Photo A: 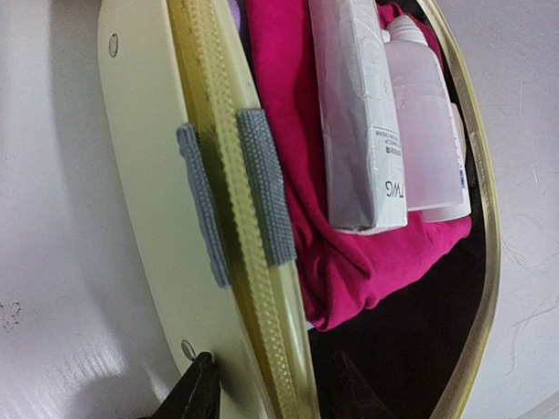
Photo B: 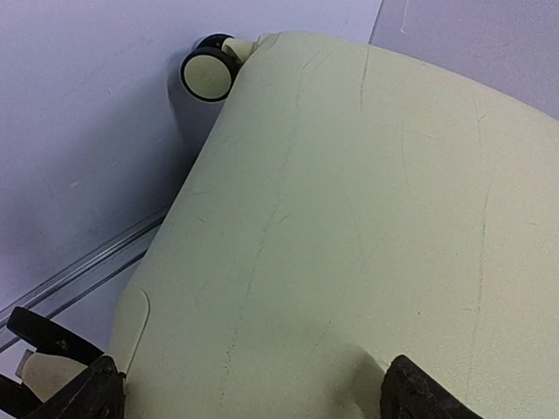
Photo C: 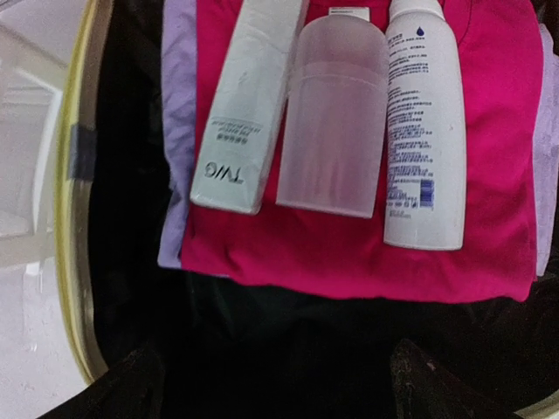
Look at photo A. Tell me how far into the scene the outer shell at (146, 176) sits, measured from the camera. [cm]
10.2 cm
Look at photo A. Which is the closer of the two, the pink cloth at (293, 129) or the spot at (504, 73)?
the pink cloth at (293, 129)
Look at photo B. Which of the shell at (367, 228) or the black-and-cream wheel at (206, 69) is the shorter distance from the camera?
the shell
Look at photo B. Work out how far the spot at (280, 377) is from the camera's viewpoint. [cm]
10.2 cm
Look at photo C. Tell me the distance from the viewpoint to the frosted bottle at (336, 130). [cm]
12.6 cm
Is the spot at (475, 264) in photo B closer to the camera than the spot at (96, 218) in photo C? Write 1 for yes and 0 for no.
1
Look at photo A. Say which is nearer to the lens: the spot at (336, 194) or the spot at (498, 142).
the spot at (336, 194)
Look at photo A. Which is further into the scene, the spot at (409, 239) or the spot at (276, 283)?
the spot at (409, 239)
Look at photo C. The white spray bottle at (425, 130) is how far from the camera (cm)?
12.6 cm
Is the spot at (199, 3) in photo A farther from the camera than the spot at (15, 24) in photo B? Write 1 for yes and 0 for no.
0
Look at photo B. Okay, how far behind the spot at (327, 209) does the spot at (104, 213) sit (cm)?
19.2 cm
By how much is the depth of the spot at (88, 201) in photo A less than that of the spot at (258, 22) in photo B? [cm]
19.7 cm
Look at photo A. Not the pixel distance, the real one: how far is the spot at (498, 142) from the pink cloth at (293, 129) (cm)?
39.2 cm
